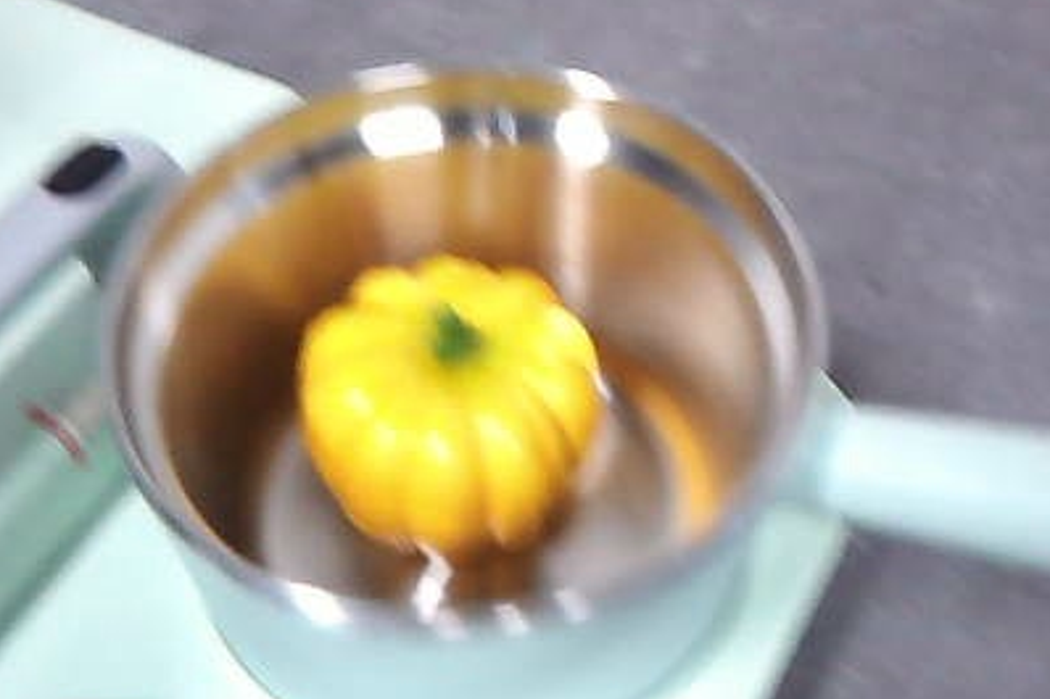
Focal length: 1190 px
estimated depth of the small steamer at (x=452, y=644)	23 cm
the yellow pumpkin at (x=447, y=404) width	8 cm
